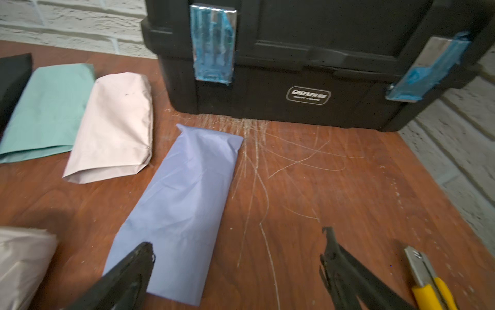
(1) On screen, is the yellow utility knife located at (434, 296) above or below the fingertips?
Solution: below
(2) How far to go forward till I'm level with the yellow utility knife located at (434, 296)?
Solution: 0.022 metres
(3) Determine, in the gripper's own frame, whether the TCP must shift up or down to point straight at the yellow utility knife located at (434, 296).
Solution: down
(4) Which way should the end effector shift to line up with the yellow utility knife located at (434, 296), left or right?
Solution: right
